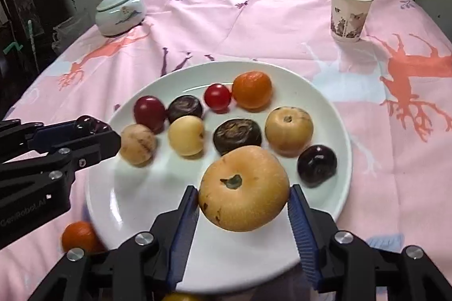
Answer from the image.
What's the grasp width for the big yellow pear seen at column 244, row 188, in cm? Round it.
About 4 cm
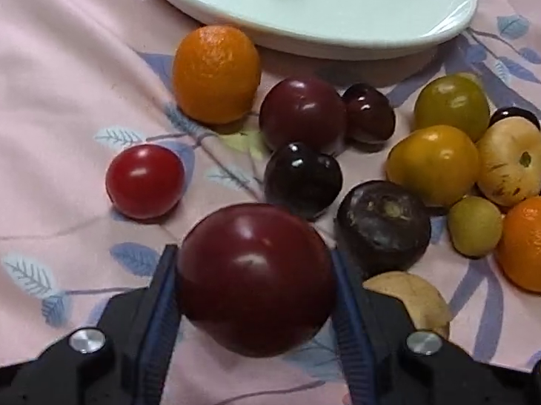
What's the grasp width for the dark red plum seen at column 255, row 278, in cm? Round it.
About 4 cm
